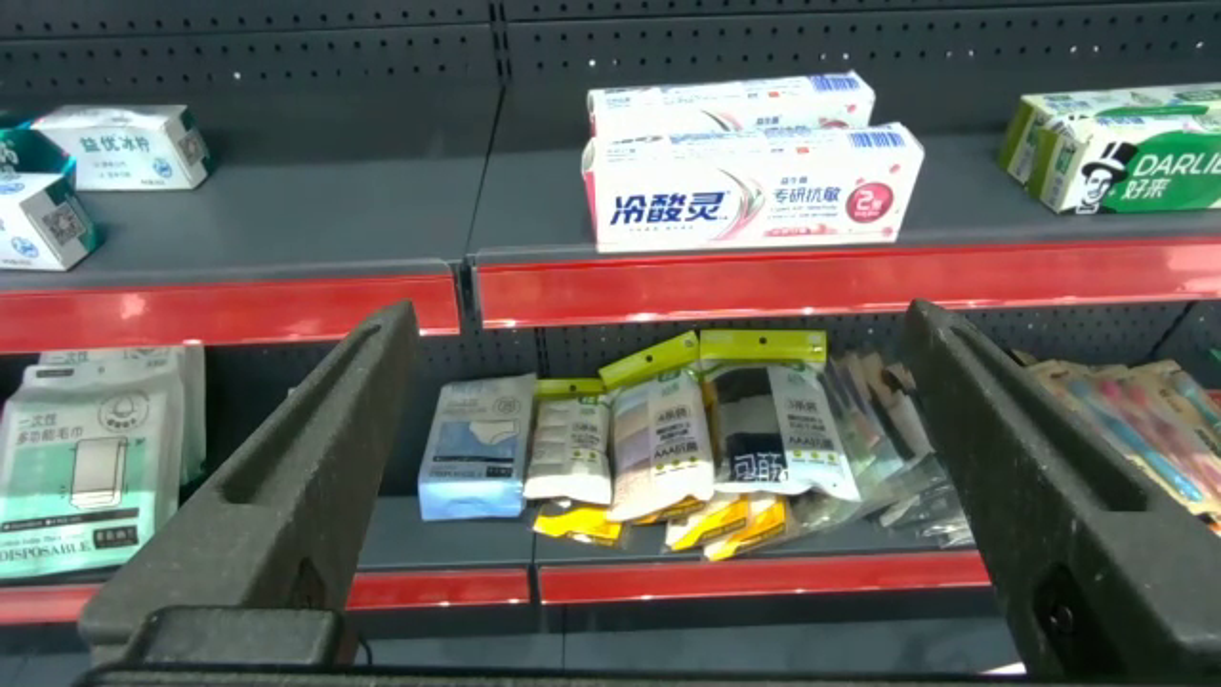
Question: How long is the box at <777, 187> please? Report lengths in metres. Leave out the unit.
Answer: 0.183

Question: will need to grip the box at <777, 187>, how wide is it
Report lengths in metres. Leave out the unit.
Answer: 0.063

